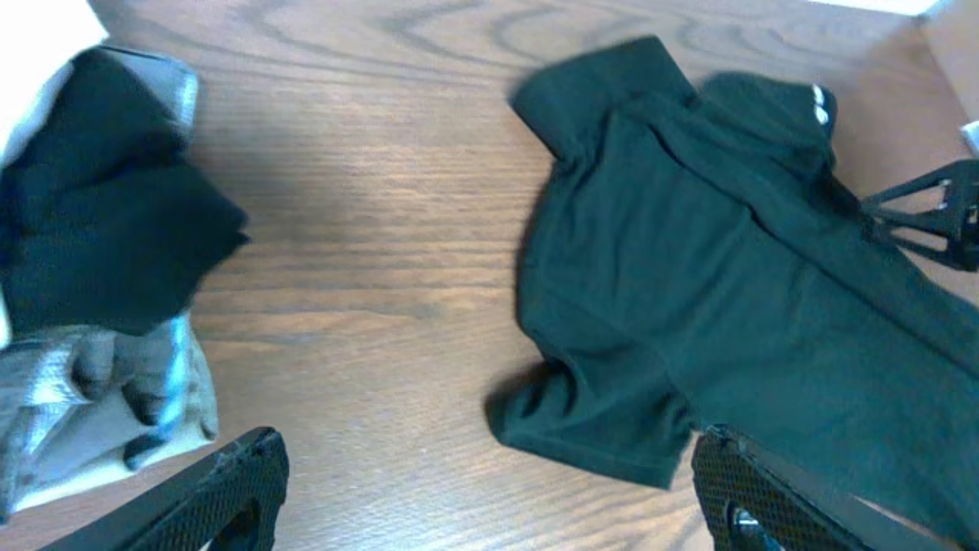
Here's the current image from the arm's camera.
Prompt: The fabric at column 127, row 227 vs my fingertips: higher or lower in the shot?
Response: higher

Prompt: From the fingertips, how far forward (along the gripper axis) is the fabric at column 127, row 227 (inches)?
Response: approx. 5.2 inches

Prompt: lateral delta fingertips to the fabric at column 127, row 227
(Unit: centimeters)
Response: 15.9 centimeters to the left

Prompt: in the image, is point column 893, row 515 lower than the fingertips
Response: yes

